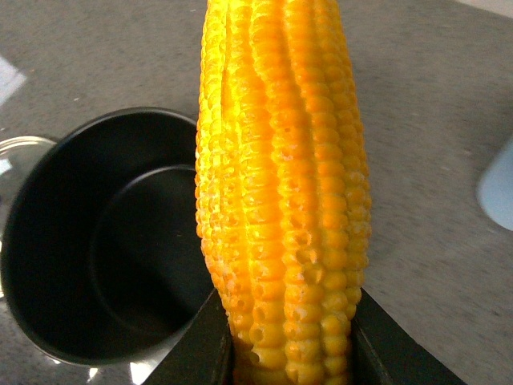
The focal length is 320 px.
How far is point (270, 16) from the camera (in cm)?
7.9
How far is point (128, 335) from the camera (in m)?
0.24
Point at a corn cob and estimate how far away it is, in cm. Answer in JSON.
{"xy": [280, 184], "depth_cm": 7.0}
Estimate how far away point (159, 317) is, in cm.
25.1
